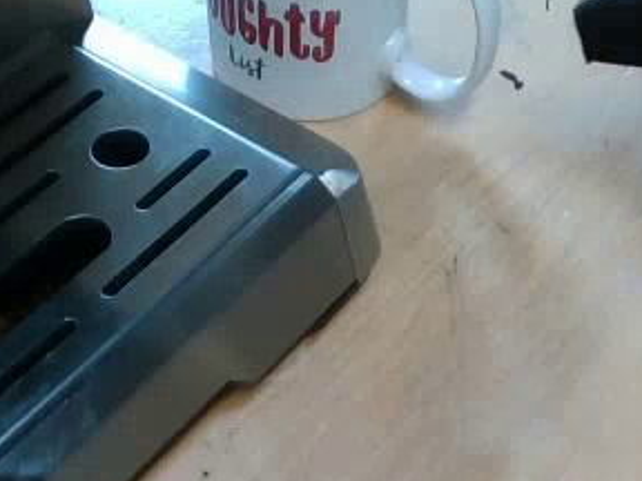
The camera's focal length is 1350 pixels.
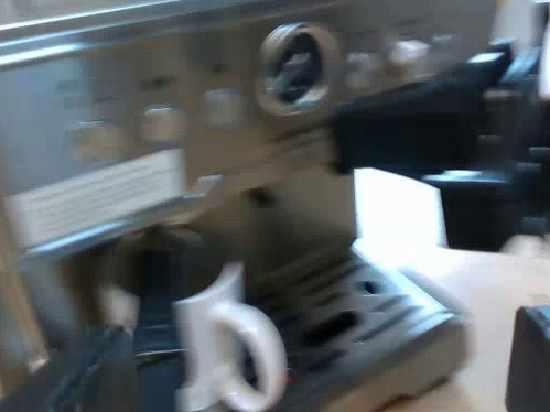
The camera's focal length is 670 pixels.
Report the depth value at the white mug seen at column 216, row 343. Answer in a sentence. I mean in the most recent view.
The z-distance from the camera to the white mug seen at column 216, row 343 is 39.9 cm.
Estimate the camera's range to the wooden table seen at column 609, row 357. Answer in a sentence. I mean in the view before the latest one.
The camera is separated from the wooden table seen at column 609, row 357 by 46.3 cm.
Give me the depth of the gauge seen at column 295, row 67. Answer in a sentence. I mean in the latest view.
The camera sees the gauge seen at column 295, row 67 at a depth of 31.6 cm.
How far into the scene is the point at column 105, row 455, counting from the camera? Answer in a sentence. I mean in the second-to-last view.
The point at column 105, row 455 is at a depth of 38.7 cm.
